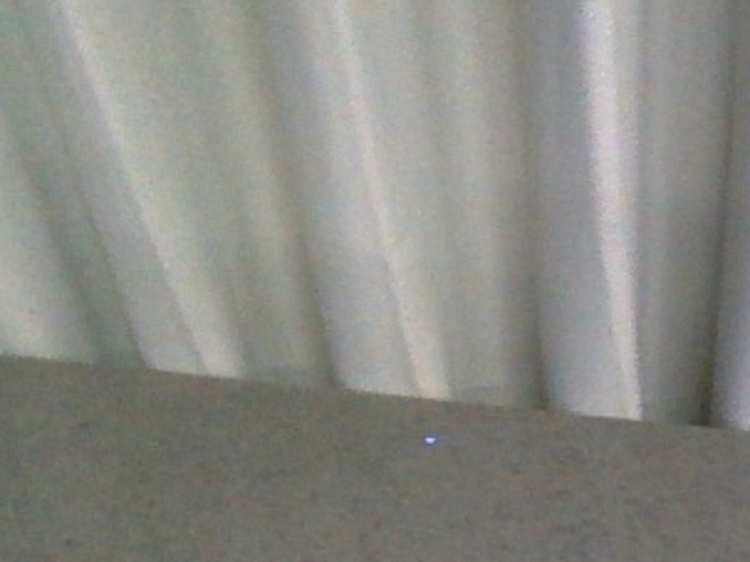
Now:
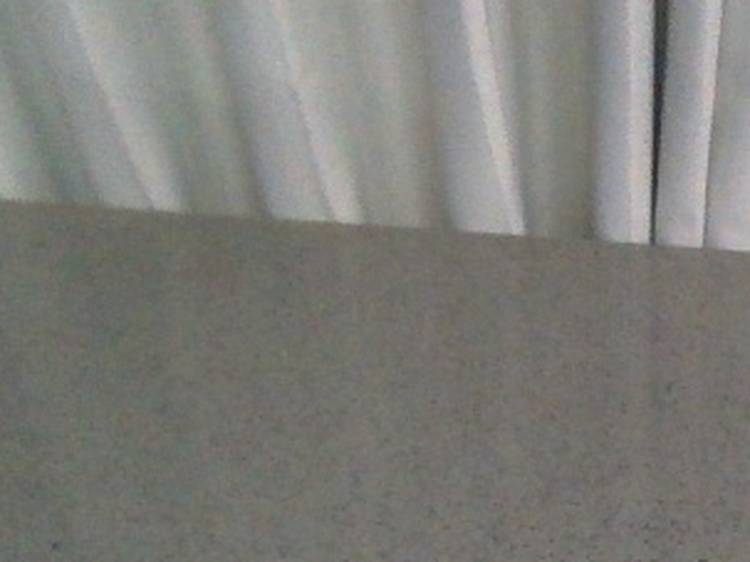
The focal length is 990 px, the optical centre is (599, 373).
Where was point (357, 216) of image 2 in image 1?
[445, 391]
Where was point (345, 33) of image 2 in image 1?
[441, 188]
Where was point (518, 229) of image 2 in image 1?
[634, 412]
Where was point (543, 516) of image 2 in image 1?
out of view
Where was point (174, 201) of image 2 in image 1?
[230, 363]
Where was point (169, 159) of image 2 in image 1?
[225, 315]
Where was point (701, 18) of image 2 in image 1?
out of view
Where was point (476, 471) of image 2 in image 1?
out of view
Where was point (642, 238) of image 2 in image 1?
out of view
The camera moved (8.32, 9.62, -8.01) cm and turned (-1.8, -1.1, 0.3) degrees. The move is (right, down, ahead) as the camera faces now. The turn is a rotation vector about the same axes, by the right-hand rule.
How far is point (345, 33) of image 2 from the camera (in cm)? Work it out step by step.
Match in image 1: (441, 188)
Lens distortion: small
Corrected for the turn = (441, 188) rotated by (1.8, 1.1, -0.3) degrees = (458, 157)
Shift in y = 157 - 33 = 124 px
Pixels from centre = 157 - 373 = -216 px
Depth = (focal length * move down - pixels from centre * move ahead) / shift = (990 * 9.62 - (-216) * (-8.01)) / 124 = (9523.8 - 1730.16) / 124 = 7793.64 / 124 = 62.9 cm
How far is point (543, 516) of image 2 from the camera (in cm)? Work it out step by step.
Match in image 1: out of view, so can't triangulate
Depth by eye: about 41.5 cm
